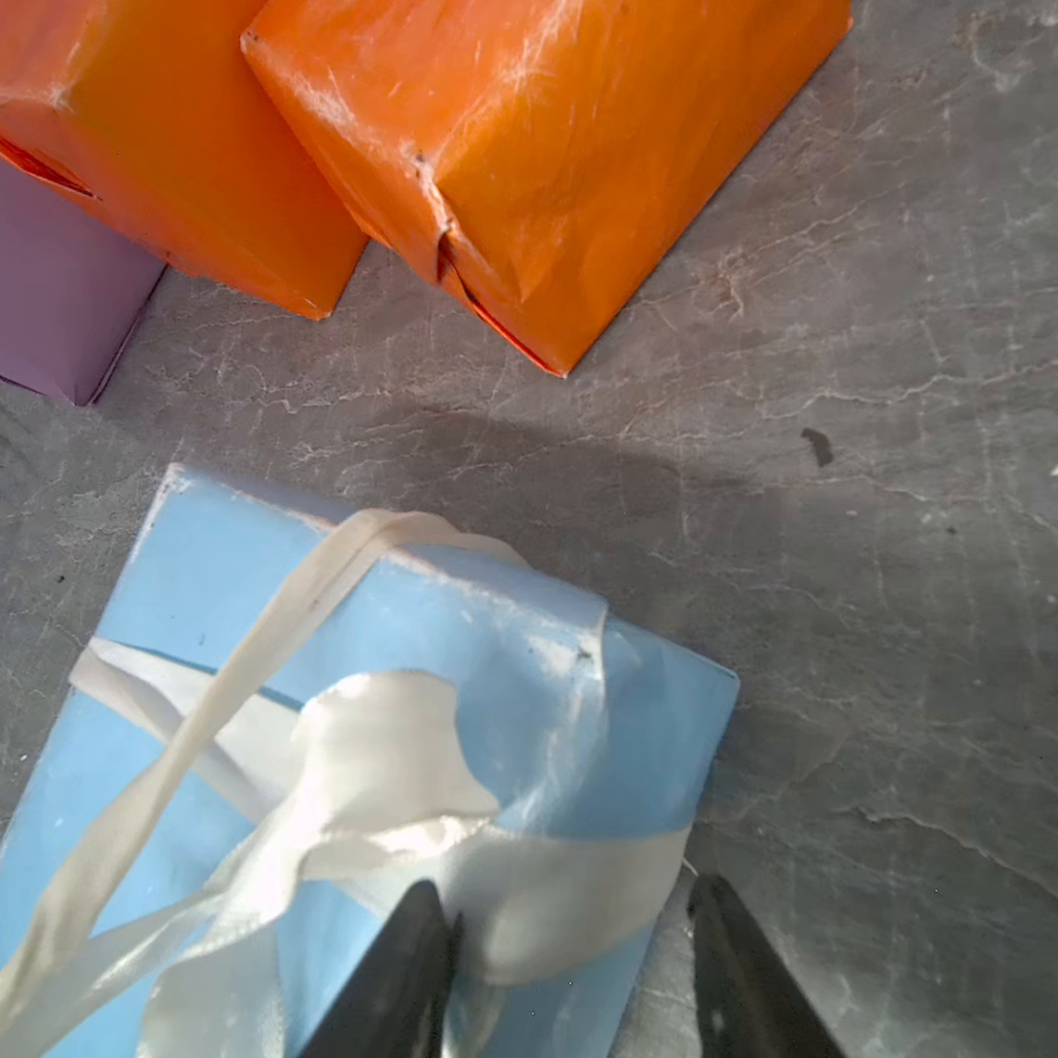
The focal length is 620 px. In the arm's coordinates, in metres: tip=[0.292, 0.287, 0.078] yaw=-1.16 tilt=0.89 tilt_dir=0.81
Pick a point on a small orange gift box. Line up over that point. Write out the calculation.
Small orange gift box: at (114, 94)
Spot straight below the gripper: (571, 908)
Gap right in the image ≈ -0.142 m
Gap up in the image ≈ 0.202 m
Image right, in the arm's axes = (cos(yaw), sin(yaw)) = (cos(-1.16), sin(-1.16)) = (0.399, -0.917)
Image up, in the arm's axes = (-sin(yaw), cos(yaw)) = (0.917, 0.399)
Move = gap right × image right + gap up × image up = -0.142 × (0.399, -0.917) + 0.202 × (0.917, 0.399) = (0.129, 0.211) m
Target = tip + move = (0.292, 0.287) + (0.129, 0.211) = (0.421, 0.498) m
Length of the move = √(0.129² + 0.211²) = 0.247 m
Lined up before moving (within 0.02 m)? 0.247 ≥ 0.02, so no
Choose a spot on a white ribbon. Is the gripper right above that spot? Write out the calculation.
White ribbon: at (404, 827)
Spot straight below the gripper: (571, 908)
Gap right in the image ≈ -0.019 m
Gap up in the image ≈ 0.011 m
Image right, in the arm's axes = (cos(yaw), sin(yaw)) = (cos(-1.16), sin(-1.16)) = (0.399, -0.917)
Image up, in the arm's axes = (-sin(yaw), cos(yaw)) = (0.917, 0.399)
Move = gap right × image right + gap up × image up = -0.019 × (0.399, -0.917) + 0.011 × (0.917, 0.399) = (0.003, 0.022) m
Target = tip + move = (0.292, 0.287) + (0.003, 0.022) = (0.295, 0.309) m
Length of the move = √(0.003² + 0.022²) = 0.022 m
Lined up (within 0.02 m)? 0.022 ≥ 0.02, so no
